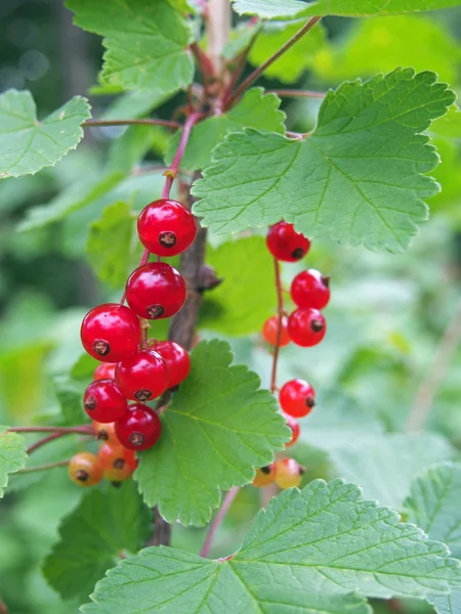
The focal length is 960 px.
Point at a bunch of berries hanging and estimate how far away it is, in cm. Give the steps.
Location: (134, 352)
Endpoints: (97, 481), (171, 201)
Apparent span = √((171 - 97)² + (481 - 201)²) = 290 px
Physical span ≈ 4.7 cm
Depth = focal length · physical span / apparent span = 960 · 4.7 / 290 = 15.6 cm
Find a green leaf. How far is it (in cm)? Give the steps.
Location: (336, 167)
Endpoints: (195, 212), (451, 103)
Apparent span = √((451 - 195)² + (212 - 103)²) = 278 px
Physical span ≈ 4.5 cm
Depth = focal length · physical span / apparent span = 960 · 4.5 / 278 = 15.5 cm
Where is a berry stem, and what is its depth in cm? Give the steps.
Location: (279, 324)
Endpoints: (275, 391), (276, 258)
Apparent span = √((276 - 275)² + (391 - 258)²) = 133 px
Physical span ≈ 2.5 cm
Depth = focal length · physical span / apparent span = 960 · 2.5 / 133 = 18.0 cm
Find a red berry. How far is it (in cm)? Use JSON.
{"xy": [156, 291], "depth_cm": 15.2}
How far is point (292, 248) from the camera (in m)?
0.172
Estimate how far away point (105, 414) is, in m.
0.162
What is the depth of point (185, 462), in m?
0.164
